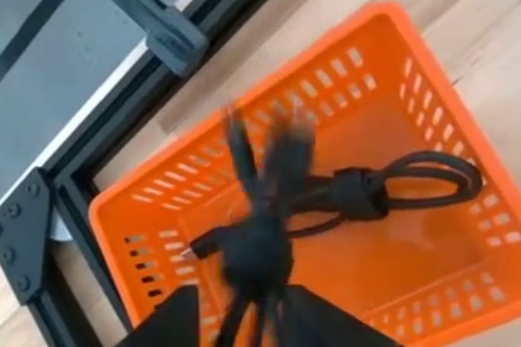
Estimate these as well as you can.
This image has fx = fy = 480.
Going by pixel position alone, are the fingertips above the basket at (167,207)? no
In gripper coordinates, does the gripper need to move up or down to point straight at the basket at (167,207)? down
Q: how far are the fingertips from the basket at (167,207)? 14.9 cm
